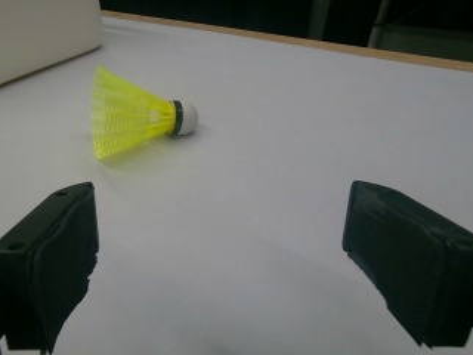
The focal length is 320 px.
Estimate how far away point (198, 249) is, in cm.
17.2
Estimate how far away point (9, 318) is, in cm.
6.3
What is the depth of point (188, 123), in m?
0.247
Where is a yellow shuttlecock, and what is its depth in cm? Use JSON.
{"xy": [133, 116], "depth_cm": 22.7}
